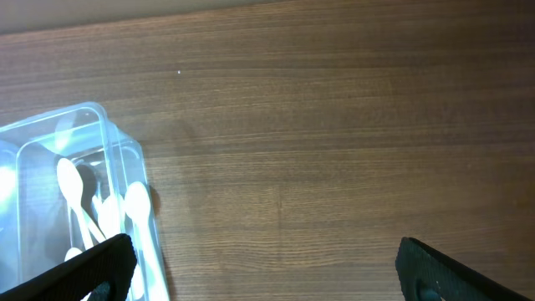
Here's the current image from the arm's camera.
the white spoon @ x=136, y=197 L/R of the fingertips: Left.
the white spoon @ x=136, y=197 axial distance ahead of gripper: 21.3 centimetres.
